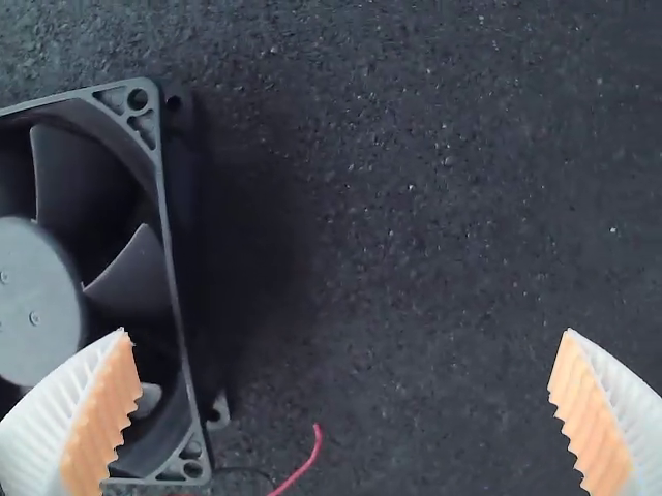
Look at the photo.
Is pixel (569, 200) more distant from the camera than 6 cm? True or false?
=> True.
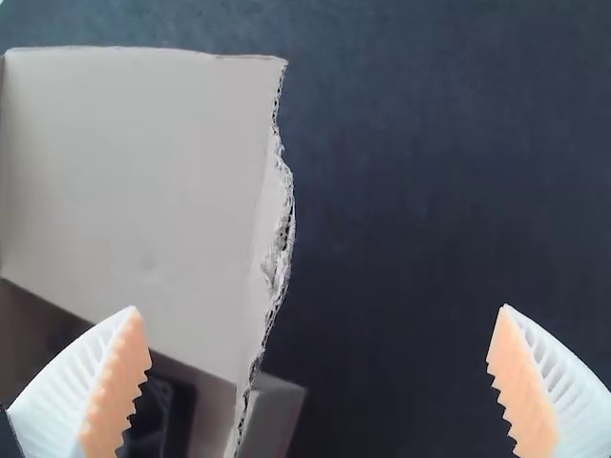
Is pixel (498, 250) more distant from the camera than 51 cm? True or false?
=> False.
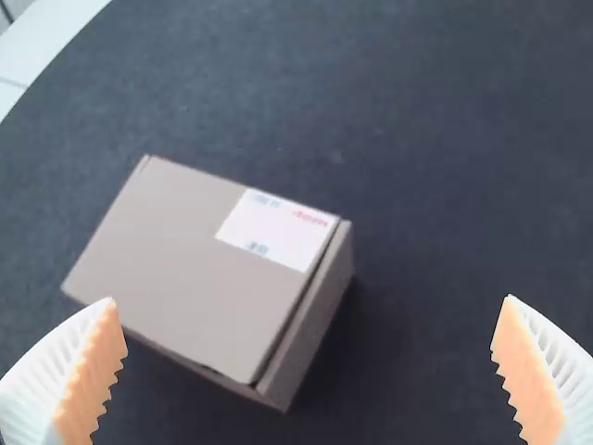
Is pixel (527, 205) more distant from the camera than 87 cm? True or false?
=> False.
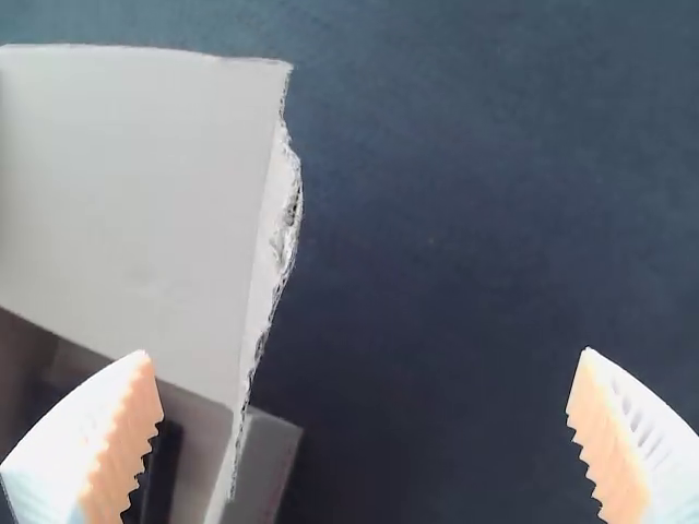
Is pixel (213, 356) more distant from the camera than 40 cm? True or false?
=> False.
